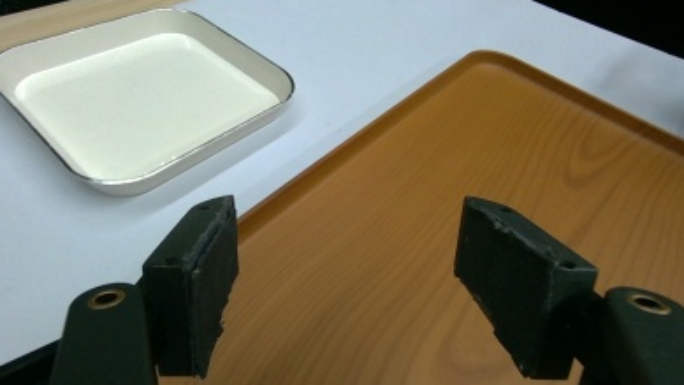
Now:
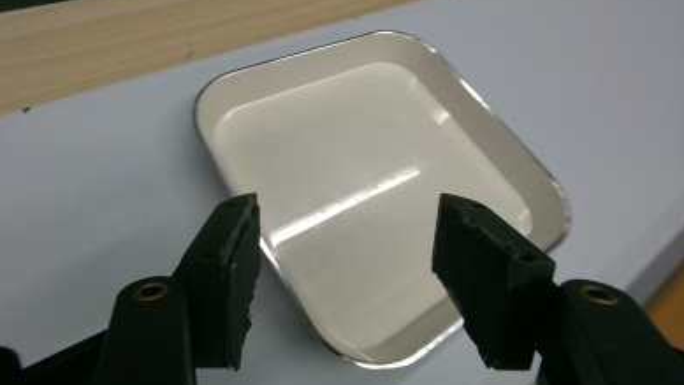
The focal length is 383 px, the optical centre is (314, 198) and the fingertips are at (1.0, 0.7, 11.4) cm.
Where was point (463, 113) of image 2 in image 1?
[228, 52]
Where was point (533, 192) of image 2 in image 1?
[278, 85]
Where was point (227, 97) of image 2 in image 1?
[23, 67]
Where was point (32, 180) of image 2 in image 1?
out of view
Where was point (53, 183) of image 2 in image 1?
out of view
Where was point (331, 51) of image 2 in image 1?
[115, 26]
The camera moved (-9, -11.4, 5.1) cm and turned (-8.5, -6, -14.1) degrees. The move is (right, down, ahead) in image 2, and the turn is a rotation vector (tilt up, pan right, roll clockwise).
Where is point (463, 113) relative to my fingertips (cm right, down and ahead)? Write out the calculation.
Same point in image 1: (228, 52)
Lens distortion: small
Corrected for the turn = (228, 52) rotated by (8.5, 6, 14.1) degrees = (312, -28)
Shift in x = 312 - 463 = -151 px
Pixels from centre = 312 - 314 = -2 px
Depth = (focal length · move right - pixels from centre · move ahead) / shift = (383 · (-9) - (-2) · 5.1) / (-151) = (-3447 - (-10.2)) / (-151) = -3436.8 / (-151) = 22.8 cm
Right of the camera = (x - centre x) · depth / focal length = (463 - 314) · 22.8 / 383 = 8.9 cm
Down from the camera = (y - centre y) · depth / focal length = (113 - 198) · 22.8 / 383 = -5.1 cm
Offset = (right, down, depth) - fingertips = (8.9, -5.1, 22.8) - (1.0, 0.7, 11.4) = (7.9, -5.8, 11.4) cm
Between the fingers? no
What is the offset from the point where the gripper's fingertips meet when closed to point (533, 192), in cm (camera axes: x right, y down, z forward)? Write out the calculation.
Same point in image 1: (278, 85)
Lens distortion: small
Corrected for the turn = (278, 85) rotated by (8.5, 6, 14.1) degrees = (354, 20)
Shift in x = 354 - 533 = -179 px
Pixels from centre = 354 - 314 = 40 px
Depth = (focal length · move right - pixels from centre · move ahead) / shift = (383 · (-9) - 40 · 5.1) / (-179) = (-3447 - 204) / (-179) = -3651 / (-179) = 20.4 cm
Right of the camera = (x - centre x) · depth / focal length = (533 - 314) · 20.4 / 383 = 11.7 cm
Down from the camera = (y - centre y) · depth / focal length = (192 - 198) · 20.4 / 383 = -0.3 cm
Offset = (right, down, depth) - fingertips = (11.7, -0.3, 20.4) - (1.0, 0.7, 11.4) = (10.7, -1.0, 9.0) cm
Between the fingers? no
